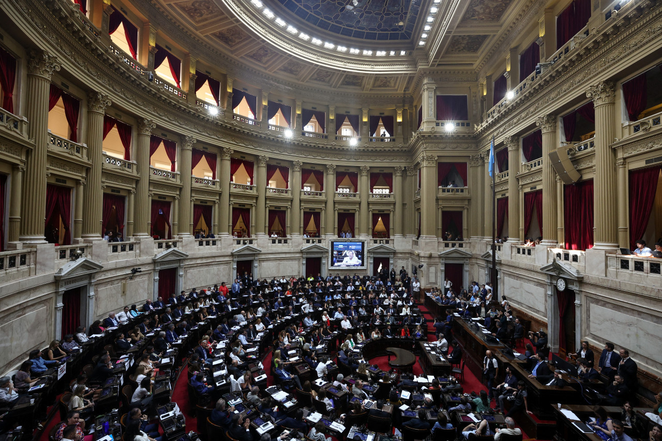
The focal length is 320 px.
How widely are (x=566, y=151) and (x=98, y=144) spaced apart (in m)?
19.1

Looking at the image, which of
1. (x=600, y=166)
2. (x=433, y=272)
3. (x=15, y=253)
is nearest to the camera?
(x=15, y=253)

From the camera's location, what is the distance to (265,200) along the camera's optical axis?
23.4m

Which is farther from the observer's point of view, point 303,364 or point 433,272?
point 433,272

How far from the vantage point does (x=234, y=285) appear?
18.4m

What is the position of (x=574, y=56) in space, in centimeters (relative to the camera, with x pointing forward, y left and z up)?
(1209, -912, 615)

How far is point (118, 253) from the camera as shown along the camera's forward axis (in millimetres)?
13938

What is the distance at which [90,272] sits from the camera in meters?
11.7

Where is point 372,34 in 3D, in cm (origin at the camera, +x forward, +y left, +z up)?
(2262, -291, 1302)

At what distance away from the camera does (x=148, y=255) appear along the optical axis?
15.8 meters

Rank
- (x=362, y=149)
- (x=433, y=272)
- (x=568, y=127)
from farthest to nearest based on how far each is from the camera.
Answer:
(x=362, y=149)
(x=433, y=272)
(x=568, y=127)

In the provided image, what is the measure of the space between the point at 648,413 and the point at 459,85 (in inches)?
812

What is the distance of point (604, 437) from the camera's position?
654 centimetres

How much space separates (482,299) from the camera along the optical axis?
1680 cm

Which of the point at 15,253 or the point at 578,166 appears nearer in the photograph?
the point at 15,253

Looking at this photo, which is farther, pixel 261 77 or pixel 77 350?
pixel 261 77

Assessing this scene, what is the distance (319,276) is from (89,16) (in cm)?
1853

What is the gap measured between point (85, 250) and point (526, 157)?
808 inches

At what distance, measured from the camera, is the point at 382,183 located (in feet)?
89.8

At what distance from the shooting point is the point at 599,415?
7.25m

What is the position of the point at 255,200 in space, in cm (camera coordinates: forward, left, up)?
(2286, 535, 139)

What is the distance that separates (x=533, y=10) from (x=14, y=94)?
2109 cm

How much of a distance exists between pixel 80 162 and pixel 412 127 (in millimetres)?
21986
